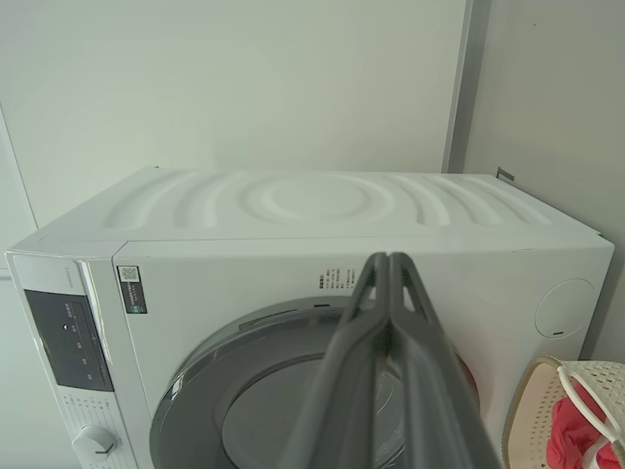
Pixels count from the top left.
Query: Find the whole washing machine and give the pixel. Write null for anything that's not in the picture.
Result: (315,208)
